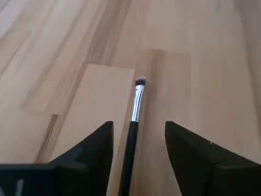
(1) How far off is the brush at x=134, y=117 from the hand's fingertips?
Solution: 0.019 meters
